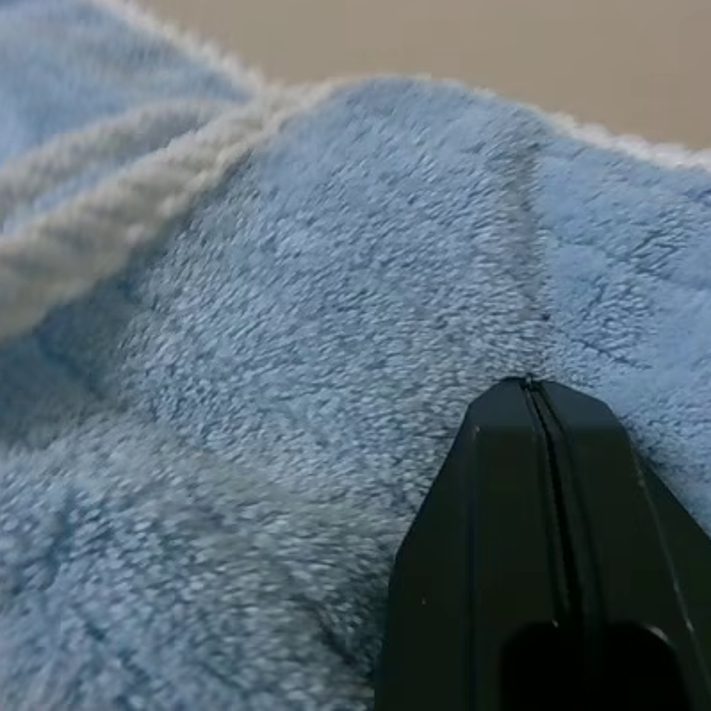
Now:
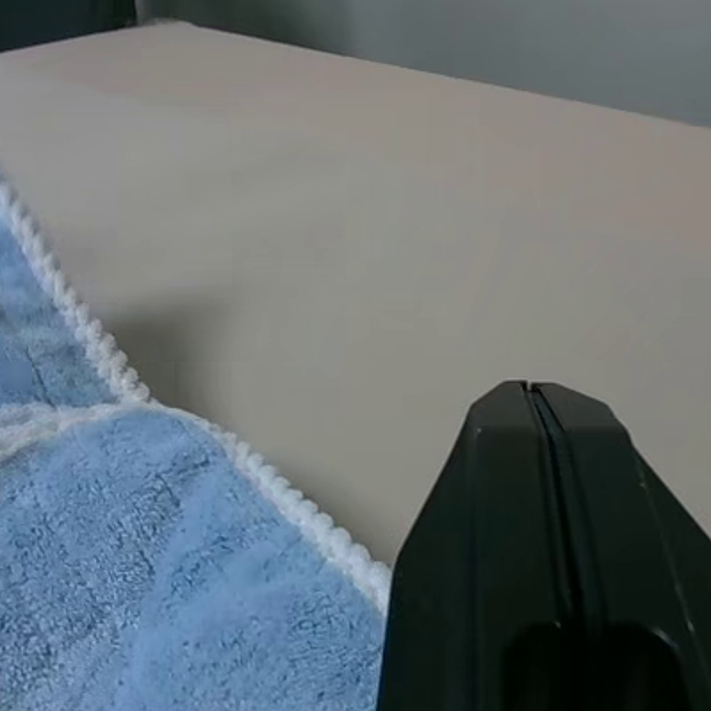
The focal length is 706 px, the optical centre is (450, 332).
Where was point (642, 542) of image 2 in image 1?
on the gripper
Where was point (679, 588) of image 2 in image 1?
on the gripper
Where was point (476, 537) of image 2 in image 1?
on the gripper
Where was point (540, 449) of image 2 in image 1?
on the gripper
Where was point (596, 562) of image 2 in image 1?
on the gripper
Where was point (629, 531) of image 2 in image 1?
on the gripper
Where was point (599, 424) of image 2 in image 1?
on the gripper
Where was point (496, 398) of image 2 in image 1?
on the gripper
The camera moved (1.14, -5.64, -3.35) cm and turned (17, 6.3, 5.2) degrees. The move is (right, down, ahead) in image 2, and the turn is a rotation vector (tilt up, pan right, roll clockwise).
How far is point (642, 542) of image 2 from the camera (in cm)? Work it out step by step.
Same point in image 1: it moves with the camera, so can't triangulate
Depth ≈ 6.3 cm
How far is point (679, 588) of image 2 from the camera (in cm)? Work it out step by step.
Same point in image 1: it moves with the camera, so can't triangulate
Depth ≈ 6.1 cm
